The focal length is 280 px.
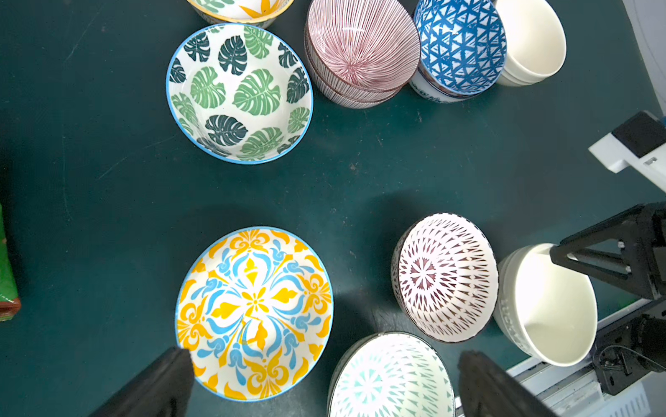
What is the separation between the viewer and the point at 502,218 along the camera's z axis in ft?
1.213

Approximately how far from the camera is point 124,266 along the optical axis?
0.239 meters

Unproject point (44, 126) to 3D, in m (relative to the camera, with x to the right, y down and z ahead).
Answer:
(-0.249, -0.066, 0.234)

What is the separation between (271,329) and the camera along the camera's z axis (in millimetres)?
254

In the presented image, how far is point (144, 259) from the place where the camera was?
24.4 cm

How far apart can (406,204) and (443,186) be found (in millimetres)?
57

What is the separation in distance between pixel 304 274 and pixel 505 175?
0.304m

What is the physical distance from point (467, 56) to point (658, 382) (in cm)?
49.7

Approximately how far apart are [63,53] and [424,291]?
40.8 centimetres

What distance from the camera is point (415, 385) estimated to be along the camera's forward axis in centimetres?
27.1

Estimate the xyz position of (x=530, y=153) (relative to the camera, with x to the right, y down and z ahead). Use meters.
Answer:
(0.277, -0.072, 0.402)

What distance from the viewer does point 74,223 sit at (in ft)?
0.759

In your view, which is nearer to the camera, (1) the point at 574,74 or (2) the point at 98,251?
(2) the point at 98,251

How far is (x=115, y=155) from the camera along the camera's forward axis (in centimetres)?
24.8

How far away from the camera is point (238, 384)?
21.0 centimetres

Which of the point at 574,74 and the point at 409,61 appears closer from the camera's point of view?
the point at 409,61

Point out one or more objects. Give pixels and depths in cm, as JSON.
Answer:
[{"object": "yellow floral bowl", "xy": [253, 313], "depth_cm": 25.4}]

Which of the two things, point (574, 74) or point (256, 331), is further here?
point (574, 74)
